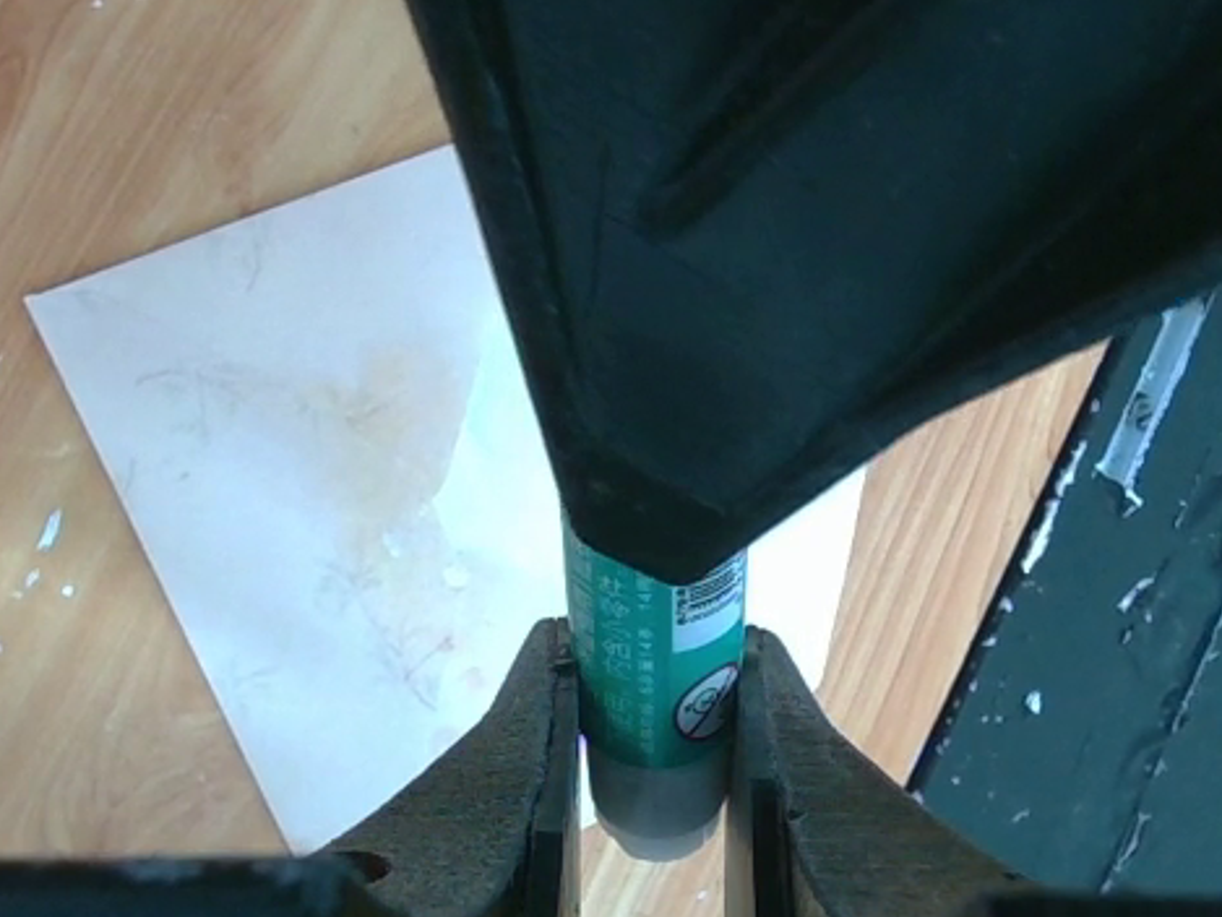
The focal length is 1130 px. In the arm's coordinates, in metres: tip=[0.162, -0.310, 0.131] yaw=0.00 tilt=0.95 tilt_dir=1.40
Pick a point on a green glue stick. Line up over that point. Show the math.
Green glue stick: at (657, 634)
Spot straight below the gripper: (541, 610)
Error right in the picture ≈ -0.009 m (measured parallel to the ground, though from here the point appears right of the landing spot)
Error up in the picture ≈ 0.004 m
Picture right, in the arm's axes = (cos(yaw), sin(yaw)) = (cos(0.00), sin(0.00)) = (1.000, 0.000)
Picture up, in the arm's axes = (-sin(yaw), cos(yaw)) = (0.000, 1.000)
Move = error right × picture right + error up × picture up = -0.009 × (1.000, 0.000) + 0.004 × (0.000, 1.000) = (-0.009, 0.004) m
New position = tip + move = (0.162, -0.310) + (-0.009, 0.004) = (0.153, -0.306) m
Distance to move = √((-0.009)² + 0.004²) = 0.010 m
Already lined up (within 0.02 m)? 0.010 < 0.02, so yes
